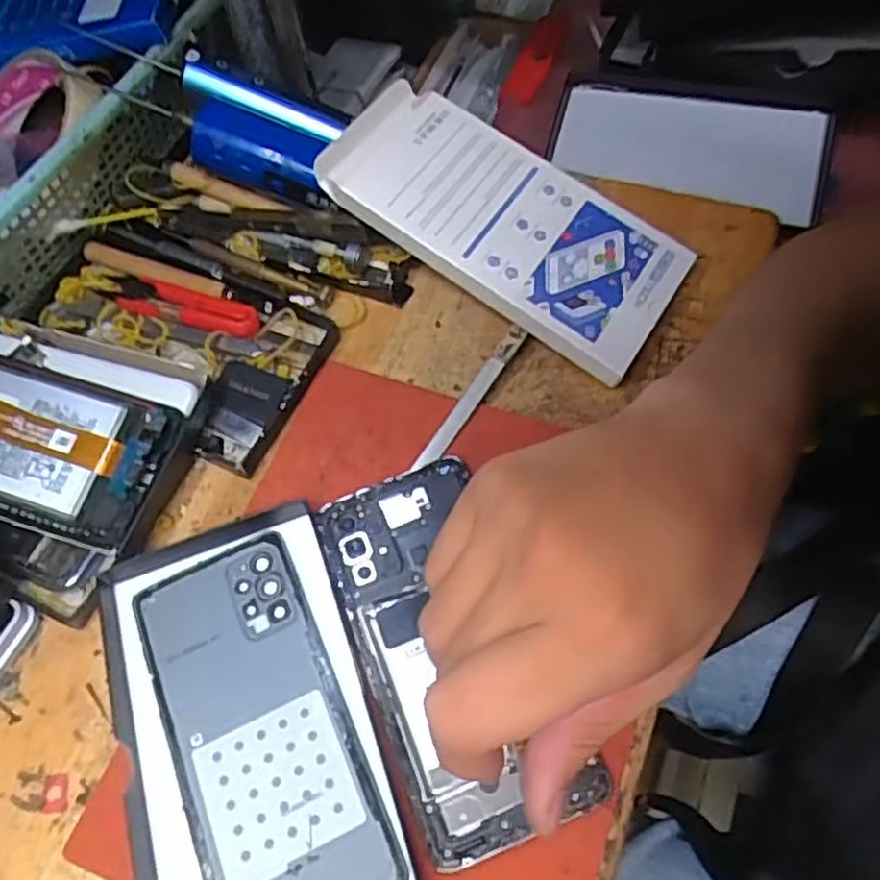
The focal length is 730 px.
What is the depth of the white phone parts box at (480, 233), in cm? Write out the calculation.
Edges: (345, 129), (657, 325)
Real size across the view ~ 19.9 cm
Size in pixels = sqrt((657 - 345)**2 + (325 - 129)**2) = 368 px
Depth = focal length * real size / size in pixels = 730 * 19.9 / 368 = 39.5 cm
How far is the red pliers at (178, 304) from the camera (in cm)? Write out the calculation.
Edges: (116, 294), (257, 333)
Real size across the view ~ 8.3 cm
Size in pixels = sqrt((257 - 116)**2 + (333 - 294)**2) = 146 px
Depth = focal length * real size / size in pixels = 730 * 8.3 / 146 = 41.5 cm
